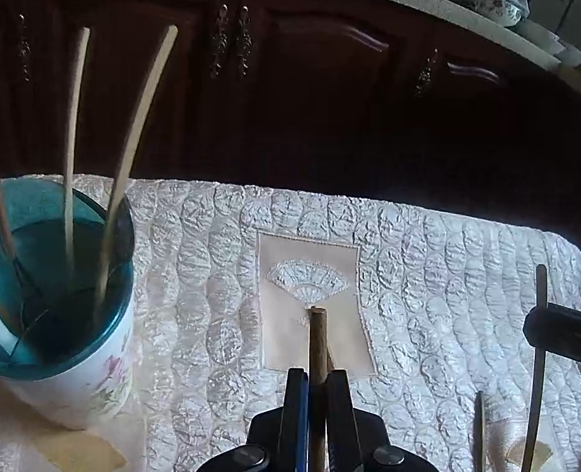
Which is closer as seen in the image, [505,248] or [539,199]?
[505,248]

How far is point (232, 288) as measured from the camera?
345 mm

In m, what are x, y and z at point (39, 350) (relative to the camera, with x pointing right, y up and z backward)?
(-0.150, -0.061, -0.186)

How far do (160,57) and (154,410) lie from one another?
237 millimetres

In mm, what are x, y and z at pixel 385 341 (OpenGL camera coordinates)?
(89, -98, -342)

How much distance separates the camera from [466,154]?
0.961 m

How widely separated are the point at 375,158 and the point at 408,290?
61.1cm

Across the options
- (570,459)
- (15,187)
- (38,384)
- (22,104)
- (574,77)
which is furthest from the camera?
(574,77)

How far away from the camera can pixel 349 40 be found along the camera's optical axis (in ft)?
2.352

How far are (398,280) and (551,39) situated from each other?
1063mm

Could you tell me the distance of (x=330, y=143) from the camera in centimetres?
88.7

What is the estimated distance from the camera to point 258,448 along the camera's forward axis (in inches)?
3.03

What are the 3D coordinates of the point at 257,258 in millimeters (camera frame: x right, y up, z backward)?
(-32, -21, -364)

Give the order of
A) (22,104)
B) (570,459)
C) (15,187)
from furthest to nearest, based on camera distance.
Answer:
1. (22,104)
2. (570,459)
3. (15,187)

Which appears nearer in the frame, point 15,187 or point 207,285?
point 15,187

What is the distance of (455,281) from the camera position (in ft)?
1.320

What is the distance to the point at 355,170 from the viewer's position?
0.954 m

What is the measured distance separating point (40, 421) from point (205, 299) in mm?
180

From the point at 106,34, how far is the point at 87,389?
68.1cm

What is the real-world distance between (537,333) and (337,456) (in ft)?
0.403

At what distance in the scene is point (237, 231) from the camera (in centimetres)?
36.3

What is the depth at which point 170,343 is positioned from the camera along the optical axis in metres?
0.301

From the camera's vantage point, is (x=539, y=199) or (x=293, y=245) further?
(x=539, y=199)
